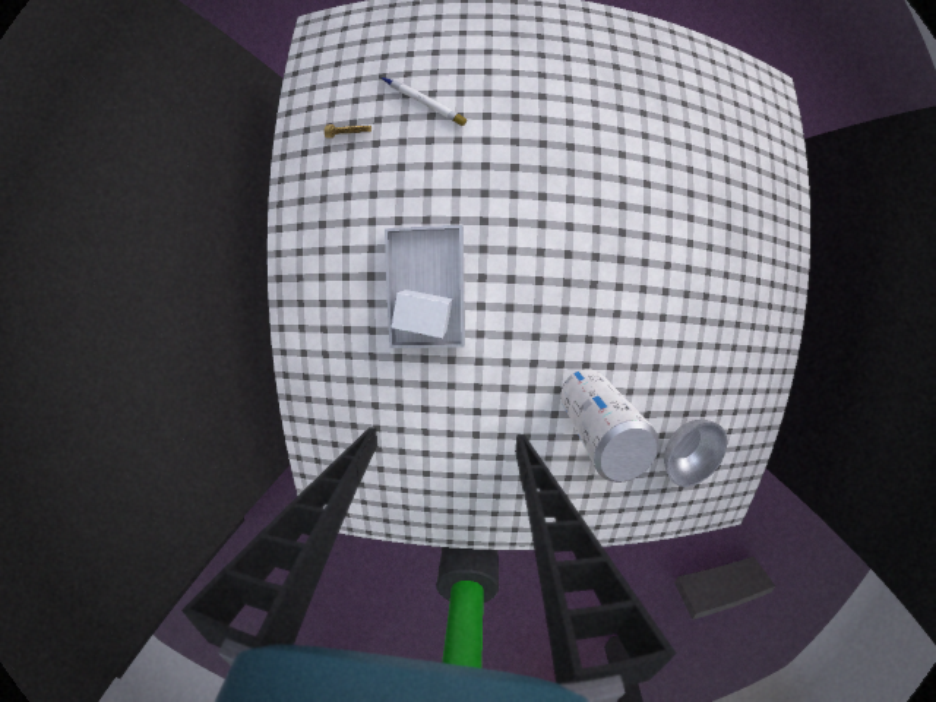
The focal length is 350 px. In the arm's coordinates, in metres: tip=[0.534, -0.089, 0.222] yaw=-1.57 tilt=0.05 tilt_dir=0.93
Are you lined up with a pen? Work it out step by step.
Pen: at (426, 101)
Going straight down, the gripper lands at: (466, 349)
Gap right in the image ≈ -0.048 m
Gap up in the image ≈ 0.253 m
Image right, in the arm's axes = (cos(yaw), sin(yaw)) = (cos(-1.57), sin(-1.57)) = (0.001, -1.000)
Image up, in the arm's axes = (-sin(yaw), cos(yaw)) = (1.000, 0.001)
Move = gap right × image right + gap up × image up = -0.048 × (0.001, -1.000) + 0.253 × (1.000, 0.001) = (0.253, 0.048) m
Target = tip + move = (0.534, -0.089) + (0.253, 0.048) = (0.787, -0.041) m
Distance to move = √(0.253² + 0.048²) = 0.258 m
Lined up (within 0.02 m)? 0.258 ≥ 0.02, so no
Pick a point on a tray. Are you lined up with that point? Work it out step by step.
Tray: at (426, 274)
Going straight down, the gripper lands at: (466, 349)
Gap right in the image ≈ -0.041 m
Gap up in the image ≈ 0.074 m
Image right, in the arm's axes = (cos(yaw), sin(yaw)) = (cos(-1.57), sin(-1.57)) = (0.001, -1.000)
Image up, in the arm's axes = (-sin(yaw), cos(yaw)) = (1.000, 0.001)
Move = gap right × image right + gap up × image up = -0.041 × (0.001, -1.000) + 0.074 × (1.000, 0.001) = (0.074, 0.041) m
Target = tip + move = (0.534, -0.089) + (0.074, 0.041) = (0.608, -0.048) m
Distance to move = √(0.074² + 0.041²) = 0.085 m
Lined up (within 0.02 m)? 0.085 ≥ 0.02, so no
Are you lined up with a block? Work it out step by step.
Block: at (421, 313)
Going straight down, the gripper lands at: (466, 349)
Gap right in the image ≈ -0.038 m
Gap up in the image ≈ 0.041 m
Image right, in the arm's axes = (cos(yaw), sin(yaw)) = (cos(-1.57), sin(-1.57)) = (0.001, -1.000)
Image up, in the arm's axes = (-sin(yaw), cos(yaw)) = (1.000, 0.001)
Move = gap right × image right + gap up × image up = -0.038 × (0.001, -1.000) + 0.041 × (1.000, 0.001) = (0.041, 0.038) m
Target = tip + move = (0.534, -0.089) + (0.041, 0.038) = (0.575, -0.051) m
Distance to move = √(0.041² + 0.038²) = 0.056 m
Lined up (within 0.02 m)? 0.056 ≥ 0.02, so no
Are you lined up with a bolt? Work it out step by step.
Bolt: at (341, 130)
Going straight down, the gripper lands at: (466, 349)
Gap right in the image ≈ -0.136 m
Gap up in the image ≈ 0.227 m
Image right, in the arm's axes = (cos(yaw), sin(yaw)) = (cos(-1.57), sin(-1.57)) = (0.001, -1.000)
Image up, in the arm's axes = (-sin(yaw), cos(yaw)) = (1.000, 0.001)
Move = gap right × image right + gap up × image up = -0.136 × (0.001, -1.000) + 0.227 × (1.000, 0.001) = (0.227, 0.136) m
Target = tip + move = (0.534, -0.089) + (0.227, 0.136) = (0.761, 0.047) m
Distance to move = √(0.227² + 0.136²) = 0.265 m
Lined up (within 0.02 m)? 0.265 ≥ 0.02, so no
